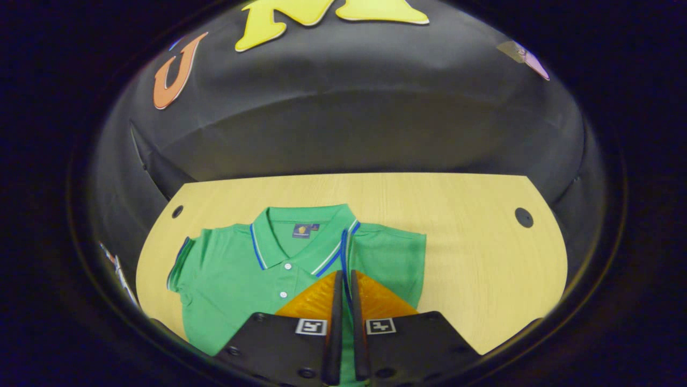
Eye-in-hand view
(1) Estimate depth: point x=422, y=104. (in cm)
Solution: Around 22.4 centimeters.
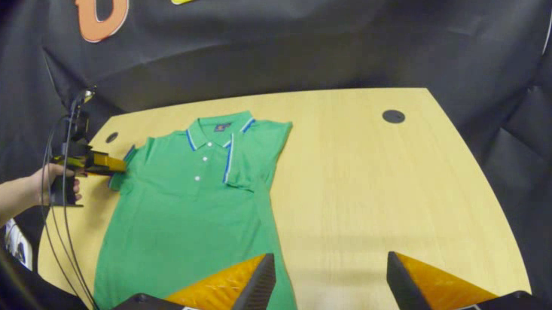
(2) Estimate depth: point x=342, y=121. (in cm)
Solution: Around 53.2 centimeters.
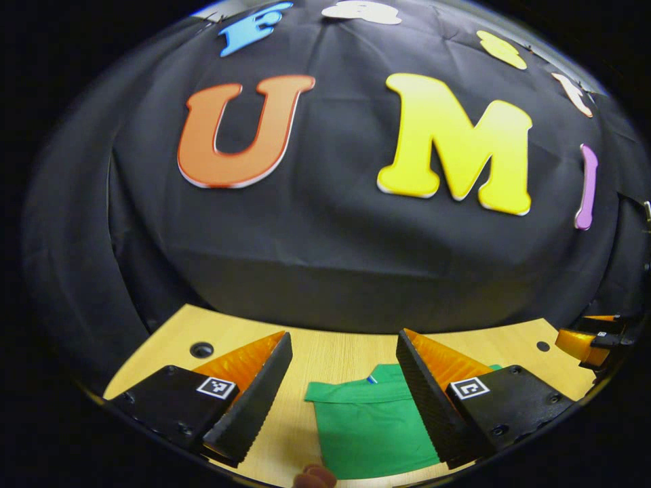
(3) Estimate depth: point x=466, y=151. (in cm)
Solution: Around 30.6 centimeters.
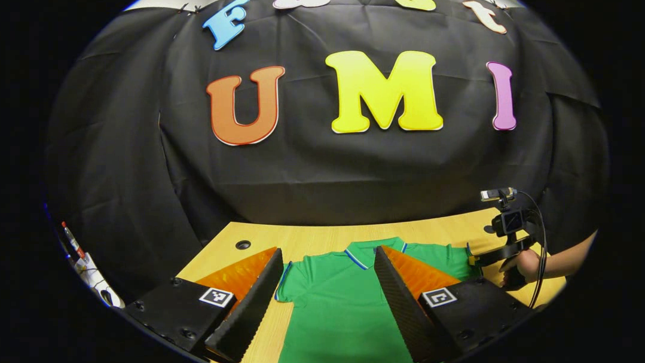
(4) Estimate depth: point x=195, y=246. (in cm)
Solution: Around 69.1 centimeters.
